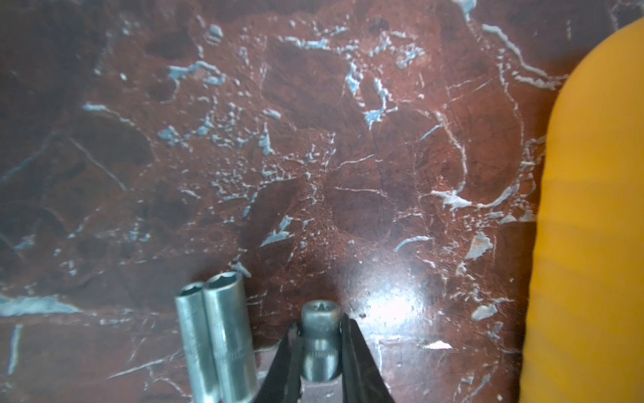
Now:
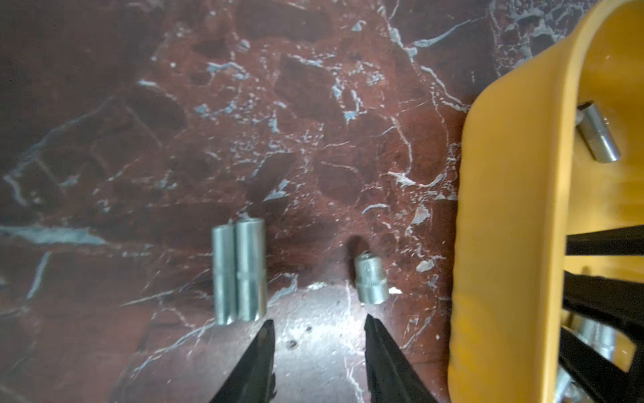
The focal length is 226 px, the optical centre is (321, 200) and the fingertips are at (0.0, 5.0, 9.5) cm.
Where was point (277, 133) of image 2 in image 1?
[271, 154]
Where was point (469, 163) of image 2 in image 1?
[554, 167]
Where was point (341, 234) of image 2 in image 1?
[367, 280]
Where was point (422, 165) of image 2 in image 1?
[483, 176]
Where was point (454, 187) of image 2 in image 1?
[531, 203]
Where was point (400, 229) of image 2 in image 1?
[450, 267]
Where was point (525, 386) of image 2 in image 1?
out of view
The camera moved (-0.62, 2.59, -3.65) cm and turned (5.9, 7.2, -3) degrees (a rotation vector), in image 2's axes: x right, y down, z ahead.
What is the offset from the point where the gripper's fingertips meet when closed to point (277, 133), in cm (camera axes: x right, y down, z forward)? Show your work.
Match in image 1: (271, 154)
Lens distortion: small
Without the rotation = (271, 154) rotated by (-5.9, -7.2, 3) degrees = (243, 173)
Parallax in y = 173 - 133 = 40 px
Pixels from centre = 173 - 200 = -27 px
Depth = (focal length * move down - pixels from centre * move ahead) / parallax = (226 * 2.59 - (-27) * (-3.65)) / 40 = (585.34 - 98.55) / 40 = 486.79 / 40 = 12.2 cm
Right of the camera: about -2.4 cm
Down from the camera: about -3.4 cm
From the fingertips = (right, down, depth) - fingertips = (-2.4, -3.4, 12.2) - (0.0, 5.0, 9.5) = (-2.4, -8.4, 2.7) cm
If I closed now, would that point be between the fingertips? no
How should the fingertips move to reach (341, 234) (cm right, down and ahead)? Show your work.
Match in image 1: (367, 280)
Lens distortion: small
Without the rotation = (367, 280) rotated by (-5.9, -7.2, 3) degrees = (334, 307)
Parallax in y = 307 - 234 = 73 px
Pixels from centre = 307 - 200 = 107 px
Depth = (focal length * move down - pixels from centre * move ahead) / parallax = (226 * 2.59 - 107 * (-3.65)) / 73 = (585.34 - (-390.55)) / 73 = 975.89 / 73 = 13.4 cm
Right of the camera = (x - centre x) * depth / focal length = (341 - 321) * 13.4 / 226 = 1.2 cm
Down from the camera = (y - centre y) * depth / focal length = (234 - 200) * 13.4 / 226 = 2.0 cm
From the fingertips = (right, down, depth) - fingertips = (1.2, 2.0, 13.4) - (0.0, 5.0, 9.5) = (1.2, -3.0, 3.9) cm
If I closed now, would that point be between the fingertips? no
